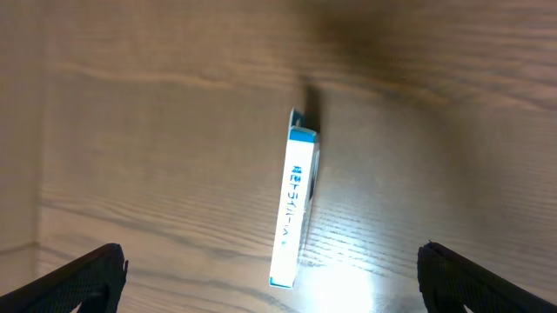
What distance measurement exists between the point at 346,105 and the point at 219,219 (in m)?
0.192

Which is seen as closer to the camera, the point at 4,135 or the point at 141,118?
the point at 141,118

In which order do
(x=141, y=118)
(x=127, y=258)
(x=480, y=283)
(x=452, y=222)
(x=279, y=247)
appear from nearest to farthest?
(x=480, y=283) → (x=127, y=258) → (x=279, y=247) → (x=452, y=222) → (x=141, y=118)

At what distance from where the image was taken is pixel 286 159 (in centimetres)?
23.0

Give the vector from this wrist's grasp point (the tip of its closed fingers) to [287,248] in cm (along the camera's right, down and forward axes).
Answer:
(0.7, 4.2, 13.9)

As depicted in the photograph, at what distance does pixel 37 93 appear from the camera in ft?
1.304

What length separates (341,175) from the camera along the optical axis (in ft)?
0.963

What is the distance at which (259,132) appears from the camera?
31.4 centimetres

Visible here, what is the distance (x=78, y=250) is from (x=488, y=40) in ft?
1.790

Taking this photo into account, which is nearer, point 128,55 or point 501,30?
point 501,30

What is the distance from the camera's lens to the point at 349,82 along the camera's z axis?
0.287 meters

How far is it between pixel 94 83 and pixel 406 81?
38.2 centimetres

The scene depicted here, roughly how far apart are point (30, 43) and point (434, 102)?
0.529 meters

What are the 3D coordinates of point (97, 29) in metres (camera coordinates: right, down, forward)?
(-0.239, -0.168, 0.366)

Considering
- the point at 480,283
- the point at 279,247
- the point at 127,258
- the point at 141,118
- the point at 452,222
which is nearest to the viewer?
the point at 480,283

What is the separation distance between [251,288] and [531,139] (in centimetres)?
31.7

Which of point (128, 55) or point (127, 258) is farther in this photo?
point (128, 55)

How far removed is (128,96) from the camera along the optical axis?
357mm

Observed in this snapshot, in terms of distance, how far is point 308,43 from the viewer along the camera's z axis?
0.973 ft

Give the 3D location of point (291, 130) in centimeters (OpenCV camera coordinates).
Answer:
(0.9, -2.1, 22.8)

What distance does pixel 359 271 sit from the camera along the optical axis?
293 mm

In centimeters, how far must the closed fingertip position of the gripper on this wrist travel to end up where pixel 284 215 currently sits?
13.9

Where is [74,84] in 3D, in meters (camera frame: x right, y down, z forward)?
(-0.280, -0.098, 0.380)

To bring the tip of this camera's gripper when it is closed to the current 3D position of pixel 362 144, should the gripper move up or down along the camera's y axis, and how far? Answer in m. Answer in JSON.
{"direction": "up", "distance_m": 0.046}

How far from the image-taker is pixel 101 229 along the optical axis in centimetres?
37.9

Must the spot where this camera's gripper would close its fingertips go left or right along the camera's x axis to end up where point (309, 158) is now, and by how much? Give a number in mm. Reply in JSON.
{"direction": "right", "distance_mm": 24}

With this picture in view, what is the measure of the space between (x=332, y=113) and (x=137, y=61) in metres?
0.251
